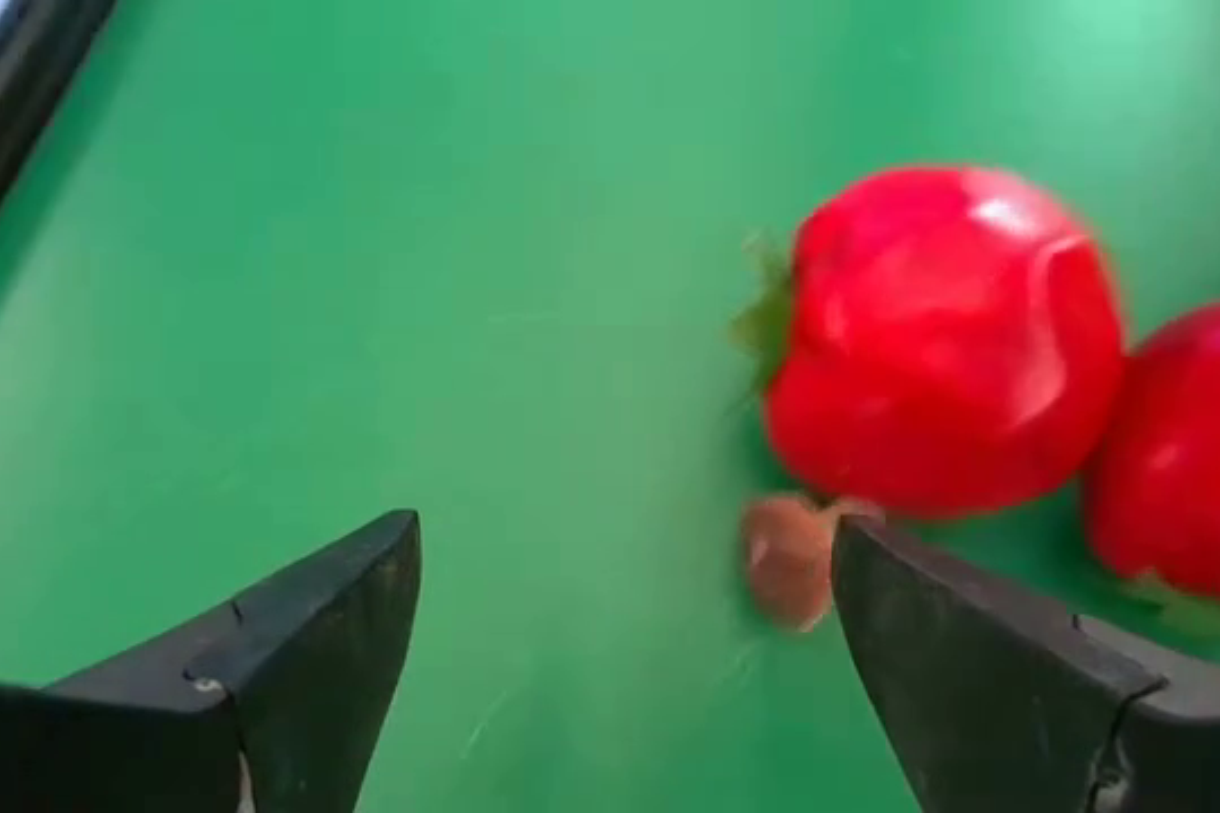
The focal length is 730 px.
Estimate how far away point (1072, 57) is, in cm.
21.2
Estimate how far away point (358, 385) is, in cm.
19.8
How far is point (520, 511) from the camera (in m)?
0.178
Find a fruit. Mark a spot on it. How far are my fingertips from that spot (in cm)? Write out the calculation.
Where the fingertips would meet: pixel (634, 542), depth ≈ 11.0 cm
Fruit: pixel (929, 335), depth ≈ 12.1 cm
Forward = object depth - fingertip depth = 12.1 - 11.0 = 1.1 cm
Right of the fingertips ≈ 5.0 cm
Down from the fingertips ≈ -3.2 cm
Total distance = sqrt(forward^2 + right^2 + down^2) = sqrt(1.1^2 + 5.0^2 + (-3.2)^2) = 6.0 cm
